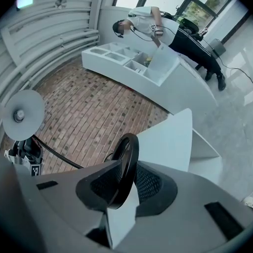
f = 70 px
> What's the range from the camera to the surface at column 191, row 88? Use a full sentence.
Looking through the camera, the surface at column 191, row 88 is about 58.1cm away.
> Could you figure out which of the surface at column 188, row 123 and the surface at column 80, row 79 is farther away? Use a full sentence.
Looking at the surface at column 188, row 123 and the surface at column 80, row 79, the one further back is the surface at column 80, row 79.
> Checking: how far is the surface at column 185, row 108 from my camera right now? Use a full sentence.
The surface at column 185, row 108 is at a depth of 81.9cm.
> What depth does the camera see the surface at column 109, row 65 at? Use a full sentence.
In this image, the depth of the surface at column 109, row 65 is roughly 76.0cm.
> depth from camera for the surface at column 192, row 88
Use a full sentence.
Looking through the camera, the surface at column 192, row 88 is about 57.5cm away.
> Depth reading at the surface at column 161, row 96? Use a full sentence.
From the lens, the surface at column 161, row 96 is about 87.0cm away.
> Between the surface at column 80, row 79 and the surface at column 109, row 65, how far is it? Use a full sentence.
distance from the surface at column 109, row 65 to the surface at column 80, row 79 is roughly 45.6cm
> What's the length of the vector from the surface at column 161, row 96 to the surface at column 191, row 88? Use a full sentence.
The segment joining the surface at column 161, row 96 and the surface at column 191, row 88 has a length of 37.5cm.
